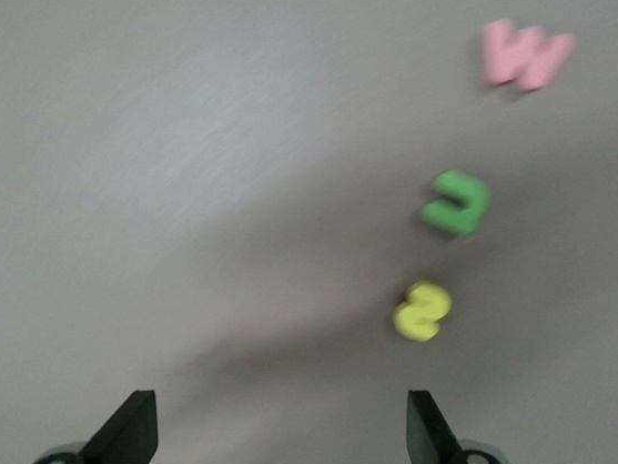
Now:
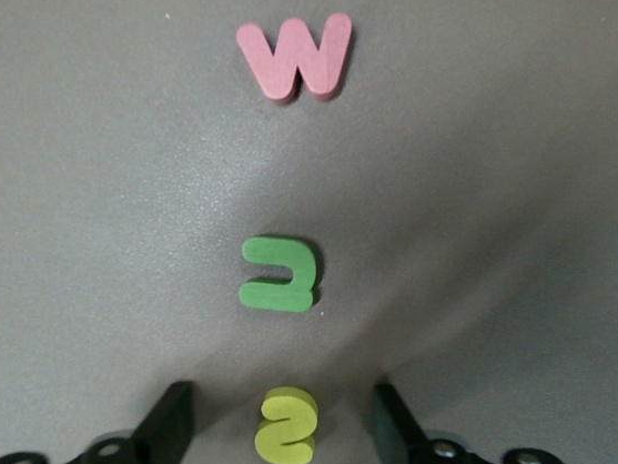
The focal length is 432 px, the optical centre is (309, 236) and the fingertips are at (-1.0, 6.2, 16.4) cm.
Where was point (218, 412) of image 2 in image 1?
[372, 289]
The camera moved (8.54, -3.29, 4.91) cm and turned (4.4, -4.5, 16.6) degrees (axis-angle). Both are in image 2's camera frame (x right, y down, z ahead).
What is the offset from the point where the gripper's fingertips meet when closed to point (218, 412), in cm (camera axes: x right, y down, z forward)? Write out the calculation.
In image 1: (372, 289)
Lens distortion: small
Corrected for the turn = (372, 289) rotated by (-4.4, 4.5, -16.6) degrees = (425, 298)
Disparity in x = 425 - 218 = 207 px
Pixels from centre = 425 - 309 = 116 px
Depth = (focal length · move right - pixels from centre · move ahead) / disparity = (432 · 8.54 - 116 · 4.91) / 207 = (3689.28 - 569.56) / 207 = 3119.72 / 207 = 15.1 cm
Right of the camera = (x - centre x) · depth / focal length = (218 - 309) · 15.1 / 432 = -3.2 cm
Down from the camera = (y - centre y) · depth / focal length = (412 - 236) · 15.1 / 432 = 6.2 cm
Offset = (right, down, depth) - fingertips = (-3.2, 6.2, 15.1) - (-1.0, 6.2, 16.4) = (-2.2, 0.0, -1.3) cm
Between the fingers? maybe
